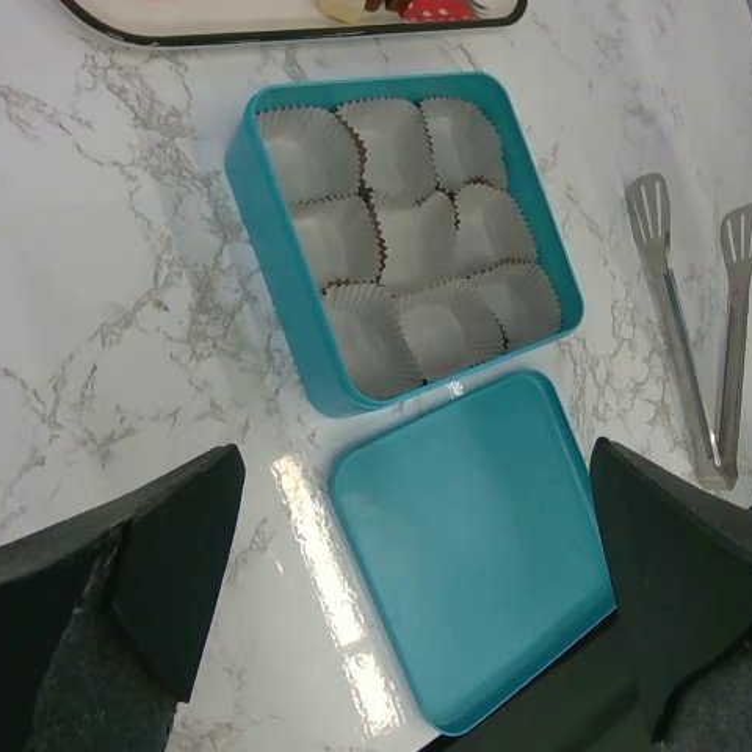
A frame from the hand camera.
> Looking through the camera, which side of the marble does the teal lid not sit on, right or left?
left
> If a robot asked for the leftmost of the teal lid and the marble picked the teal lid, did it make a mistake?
yes
